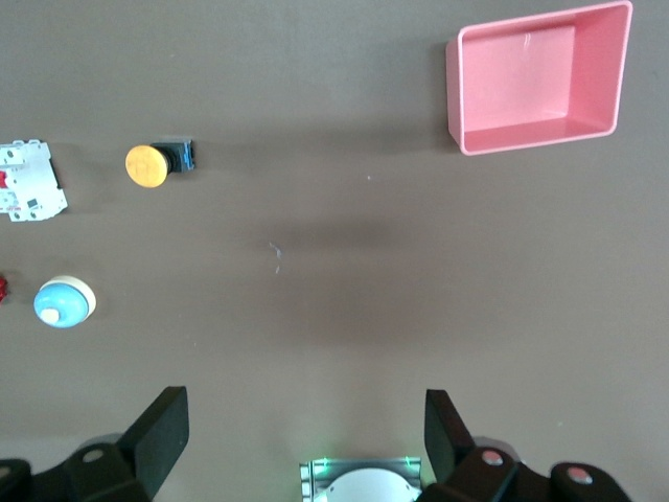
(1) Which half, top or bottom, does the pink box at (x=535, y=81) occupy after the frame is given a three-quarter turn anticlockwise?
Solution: Bottom
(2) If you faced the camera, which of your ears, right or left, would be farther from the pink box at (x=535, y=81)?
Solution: Right
